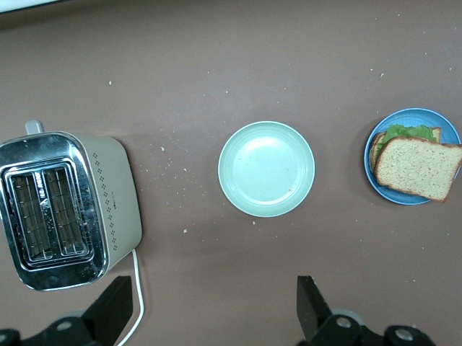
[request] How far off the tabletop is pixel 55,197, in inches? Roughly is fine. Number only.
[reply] 7
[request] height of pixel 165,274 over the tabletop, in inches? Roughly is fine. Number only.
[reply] 0
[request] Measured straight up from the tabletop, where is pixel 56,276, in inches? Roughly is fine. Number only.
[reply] 7
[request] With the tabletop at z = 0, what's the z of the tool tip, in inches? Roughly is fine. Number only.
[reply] 17
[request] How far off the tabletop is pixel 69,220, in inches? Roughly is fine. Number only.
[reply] 6
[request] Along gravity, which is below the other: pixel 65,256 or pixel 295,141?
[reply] pixel 295,141
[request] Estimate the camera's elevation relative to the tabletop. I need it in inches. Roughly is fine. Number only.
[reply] 24
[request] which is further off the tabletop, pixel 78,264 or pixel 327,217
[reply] pixel 78,264
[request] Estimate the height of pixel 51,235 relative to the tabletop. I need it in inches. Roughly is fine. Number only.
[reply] 7
